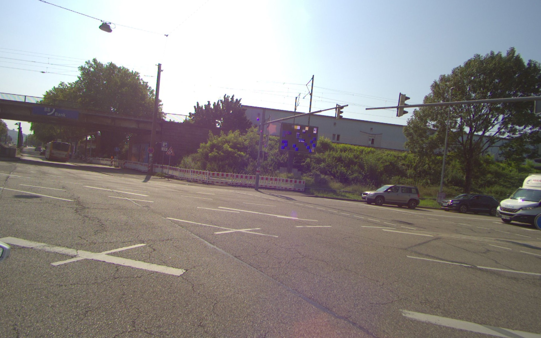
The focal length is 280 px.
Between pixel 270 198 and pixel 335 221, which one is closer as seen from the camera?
pixel 335 221

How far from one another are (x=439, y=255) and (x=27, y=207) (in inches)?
386

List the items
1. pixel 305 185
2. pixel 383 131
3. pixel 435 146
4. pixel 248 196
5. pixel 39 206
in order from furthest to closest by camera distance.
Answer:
pixel 383 131 → pixel 435 146 → pixel 305 185 → pixel 248 196 → pixel 39 206

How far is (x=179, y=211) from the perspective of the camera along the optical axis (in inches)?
334

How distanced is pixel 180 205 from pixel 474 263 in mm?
8679

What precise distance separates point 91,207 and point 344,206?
12850 millimetres

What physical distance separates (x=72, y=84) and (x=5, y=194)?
74.9 metres

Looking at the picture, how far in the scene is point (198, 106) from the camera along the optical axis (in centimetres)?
5525

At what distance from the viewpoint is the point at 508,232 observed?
12.5m

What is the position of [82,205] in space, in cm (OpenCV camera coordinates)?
(-511, 75, 750)

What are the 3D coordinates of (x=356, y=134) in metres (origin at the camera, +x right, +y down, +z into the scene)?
(19.56, -9.38, 64.52)

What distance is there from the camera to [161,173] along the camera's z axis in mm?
28698

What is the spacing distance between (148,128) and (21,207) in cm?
3148

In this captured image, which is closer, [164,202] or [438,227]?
[164,202]

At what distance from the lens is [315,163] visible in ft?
101

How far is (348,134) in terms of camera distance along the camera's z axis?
64.5 m

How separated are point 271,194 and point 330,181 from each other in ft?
28.2

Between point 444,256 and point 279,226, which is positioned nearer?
point 444,256

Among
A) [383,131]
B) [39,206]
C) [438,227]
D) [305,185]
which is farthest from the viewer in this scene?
[383,131]

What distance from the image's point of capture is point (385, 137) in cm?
6544

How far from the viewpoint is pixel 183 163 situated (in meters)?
28.9

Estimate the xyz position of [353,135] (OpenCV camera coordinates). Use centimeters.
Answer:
(1906, -924, 6457)

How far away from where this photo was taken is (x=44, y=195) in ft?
26.8
